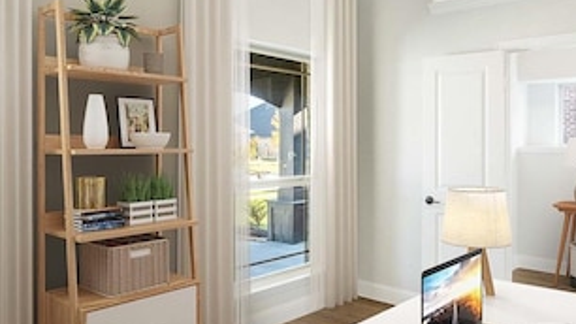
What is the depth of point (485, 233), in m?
1.861
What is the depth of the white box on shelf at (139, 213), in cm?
248.8
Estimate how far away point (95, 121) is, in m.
2.398
